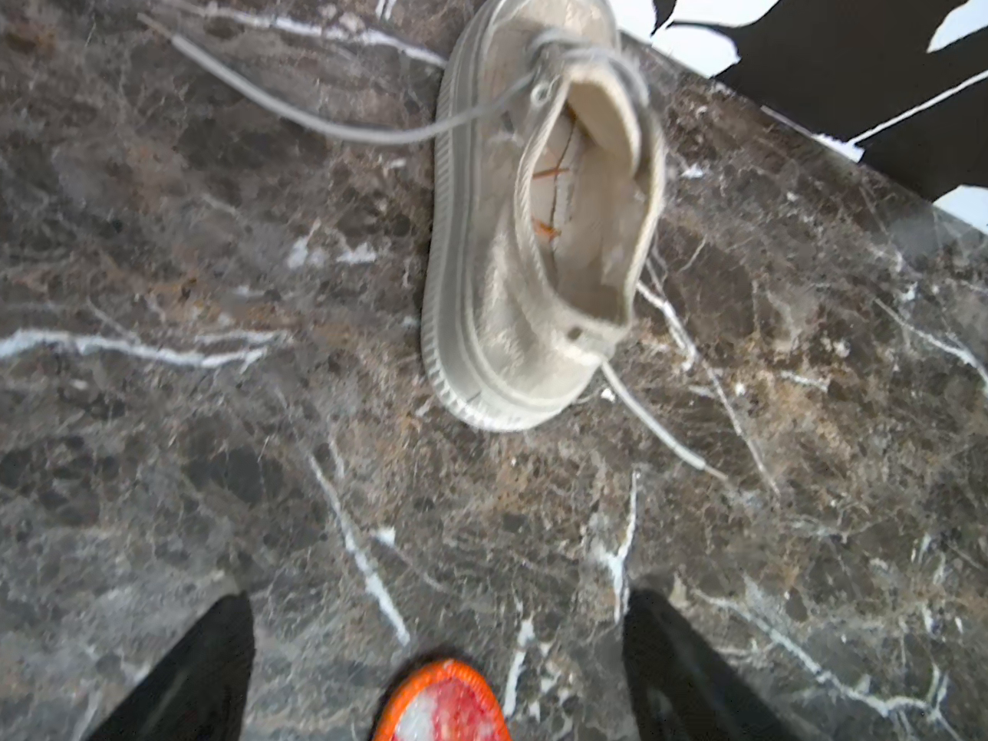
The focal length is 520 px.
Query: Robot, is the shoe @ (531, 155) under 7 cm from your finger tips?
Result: nope
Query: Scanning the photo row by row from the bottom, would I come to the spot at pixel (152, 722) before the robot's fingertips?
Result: yep
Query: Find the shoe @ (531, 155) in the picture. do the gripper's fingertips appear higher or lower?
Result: lower
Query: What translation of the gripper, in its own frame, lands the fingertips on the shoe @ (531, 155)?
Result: 4.0 cm to the right; 5.1 cm up; 14.7 cm forward
